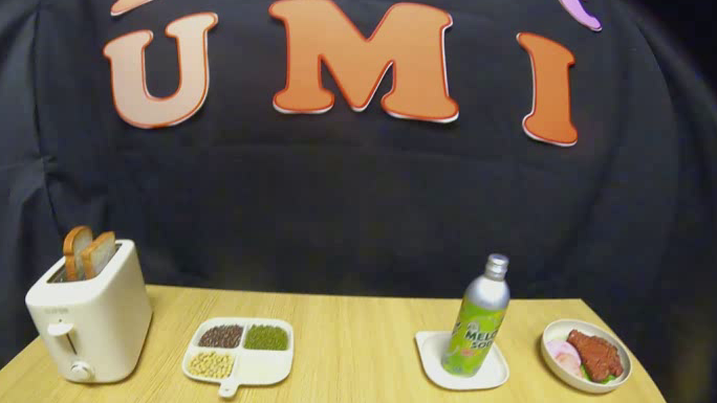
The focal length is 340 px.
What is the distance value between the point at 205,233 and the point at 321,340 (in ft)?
1.281

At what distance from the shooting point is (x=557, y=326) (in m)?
0.506

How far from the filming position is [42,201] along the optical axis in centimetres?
59.1

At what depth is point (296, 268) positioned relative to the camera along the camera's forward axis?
2.337 ft

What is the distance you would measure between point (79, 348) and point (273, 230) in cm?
46.3

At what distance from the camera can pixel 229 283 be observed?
734 mm

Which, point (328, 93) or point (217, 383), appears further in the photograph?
point (328, 93)

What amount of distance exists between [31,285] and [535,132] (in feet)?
4.096

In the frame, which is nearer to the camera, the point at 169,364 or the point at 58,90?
the point at 169,364

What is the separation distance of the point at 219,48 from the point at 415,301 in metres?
0.696

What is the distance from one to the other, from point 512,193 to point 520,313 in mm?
270

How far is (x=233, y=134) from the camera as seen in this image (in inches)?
25.34

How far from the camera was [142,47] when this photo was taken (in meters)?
0.581

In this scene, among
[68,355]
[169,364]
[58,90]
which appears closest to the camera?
[68,355]

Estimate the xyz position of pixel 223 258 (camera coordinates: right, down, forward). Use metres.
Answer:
(-0.300, 0.141, 0.715)

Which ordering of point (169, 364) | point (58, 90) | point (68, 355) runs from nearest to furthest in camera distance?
point (68, 355)
point (169, 364)
point (58, 90)

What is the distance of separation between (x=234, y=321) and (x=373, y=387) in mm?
257

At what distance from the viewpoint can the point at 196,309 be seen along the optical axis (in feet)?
1.785

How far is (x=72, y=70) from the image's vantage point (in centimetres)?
57.2

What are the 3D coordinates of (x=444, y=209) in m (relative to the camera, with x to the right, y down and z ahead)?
(0.174, 0.012, 0.677)

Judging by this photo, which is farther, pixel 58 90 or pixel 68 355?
pixel 58 90

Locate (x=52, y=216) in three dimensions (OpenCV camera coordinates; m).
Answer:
(-0.757, -0.009, 0.622)

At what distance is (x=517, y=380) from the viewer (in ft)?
1.329
